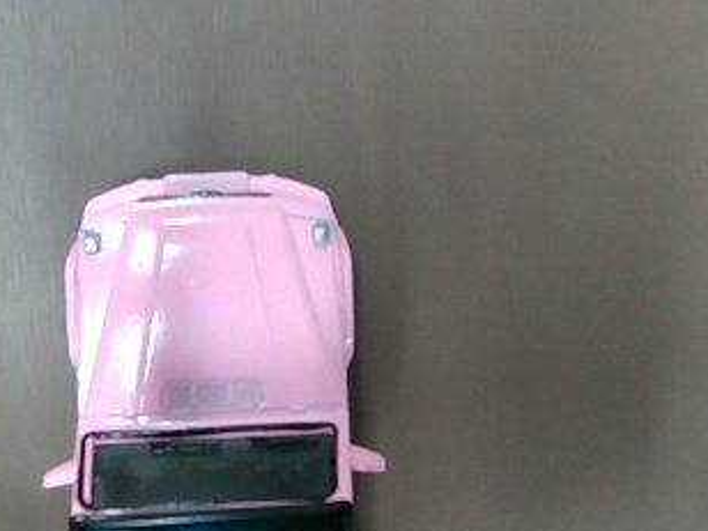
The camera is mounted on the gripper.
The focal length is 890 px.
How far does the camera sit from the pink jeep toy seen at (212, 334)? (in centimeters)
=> 14.5
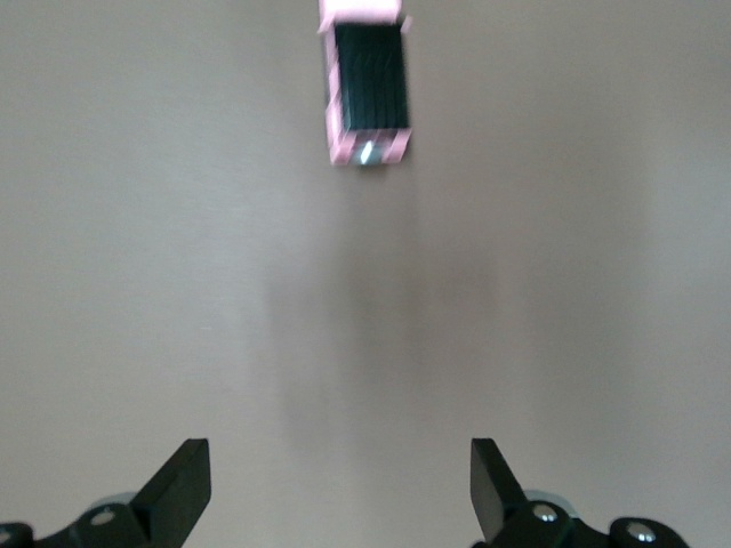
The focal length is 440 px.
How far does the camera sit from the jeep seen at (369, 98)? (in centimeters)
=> 27.6
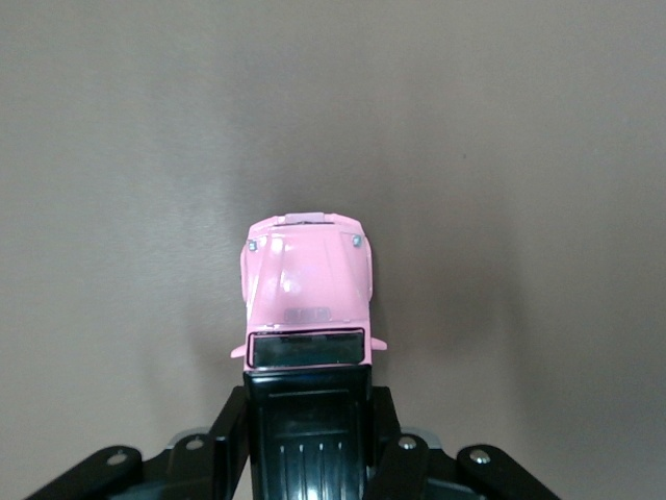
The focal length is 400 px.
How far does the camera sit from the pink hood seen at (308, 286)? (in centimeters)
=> 14.7
